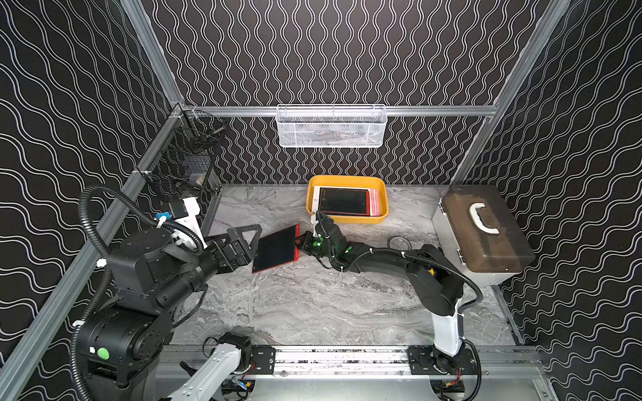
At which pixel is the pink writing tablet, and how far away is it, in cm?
(375, 205), 112.5 cm
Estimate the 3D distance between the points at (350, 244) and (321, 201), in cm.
42.5
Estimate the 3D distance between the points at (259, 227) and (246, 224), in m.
0.637
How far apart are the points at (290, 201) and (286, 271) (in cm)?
34.6
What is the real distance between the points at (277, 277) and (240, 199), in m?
0.440
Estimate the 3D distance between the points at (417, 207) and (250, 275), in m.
0.789
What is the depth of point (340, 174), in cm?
121.8
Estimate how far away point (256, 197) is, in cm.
117.7
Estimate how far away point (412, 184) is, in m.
1.265
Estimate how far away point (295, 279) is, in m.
0.927
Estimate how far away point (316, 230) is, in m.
0.717
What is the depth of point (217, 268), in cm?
43.1
